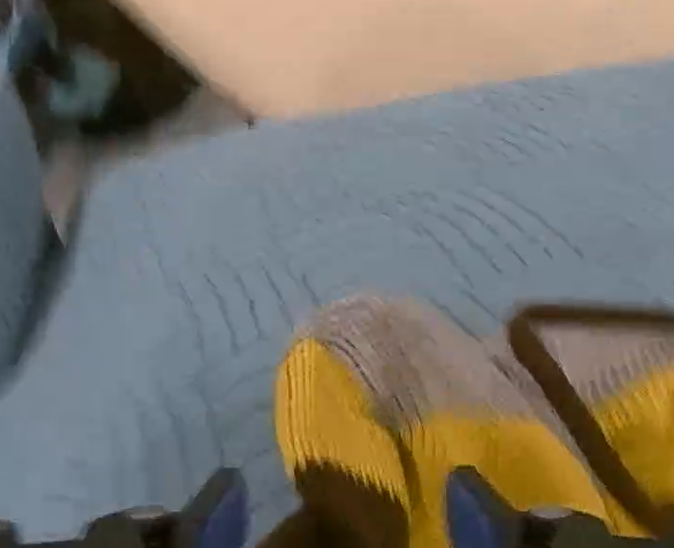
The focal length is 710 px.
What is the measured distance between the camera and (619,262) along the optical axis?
0.313 m

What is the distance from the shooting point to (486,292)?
30.2 cm

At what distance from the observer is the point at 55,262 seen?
38.5 centimetres

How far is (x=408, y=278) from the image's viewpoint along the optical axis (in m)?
0.317

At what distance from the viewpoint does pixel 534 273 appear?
31.0 cm

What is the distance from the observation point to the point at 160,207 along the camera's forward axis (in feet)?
1.378

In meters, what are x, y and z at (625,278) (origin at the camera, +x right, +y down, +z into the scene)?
(0.131, -0.001, 0.302)

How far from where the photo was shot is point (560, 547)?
8.4cm

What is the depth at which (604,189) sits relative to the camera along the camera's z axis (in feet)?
1.235

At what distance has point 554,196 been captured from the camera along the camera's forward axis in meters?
0.373

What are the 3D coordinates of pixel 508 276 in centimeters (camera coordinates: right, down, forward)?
(7.6, 0.0, 31.0)
